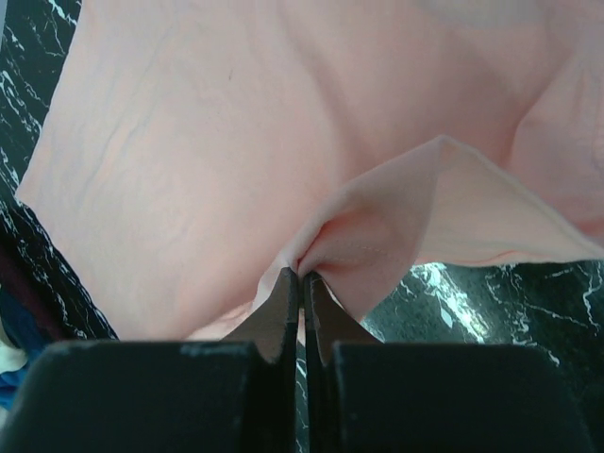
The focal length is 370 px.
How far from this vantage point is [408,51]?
22.7cm

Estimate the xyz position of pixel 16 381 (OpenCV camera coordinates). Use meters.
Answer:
(-0.480, 0.251, 0.607)

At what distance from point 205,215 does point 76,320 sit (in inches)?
17.05

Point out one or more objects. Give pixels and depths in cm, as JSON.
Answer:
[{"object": "cloth", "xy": [283, 142], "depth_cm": 29.4}]

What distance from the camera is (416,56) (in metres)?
0.226

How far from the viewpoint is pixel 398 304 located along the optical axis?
29.4cm

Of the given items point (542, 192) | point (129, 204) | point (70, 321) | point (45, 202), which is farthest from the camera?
point (70, 321)

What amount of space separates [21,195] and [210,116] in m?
0.461

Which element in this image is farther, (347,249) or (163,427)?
(347,249)

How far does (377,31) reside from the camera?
0.233 meters

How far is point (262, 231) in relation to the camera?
0.337 metres

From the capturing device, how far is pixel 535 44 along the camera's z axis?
196mm

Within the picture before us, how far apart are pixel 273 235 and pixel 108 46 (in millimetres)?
261

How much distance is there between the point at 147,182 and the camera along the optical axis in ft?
1.337

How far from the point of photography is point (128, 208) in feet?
1.456

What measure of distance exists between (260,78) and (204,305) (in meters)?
0.258

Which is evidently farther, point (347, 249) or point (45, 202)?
point (45, 202)

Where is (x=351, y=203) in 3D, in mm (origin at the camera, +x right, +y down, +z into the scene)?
(20, -12, 159)
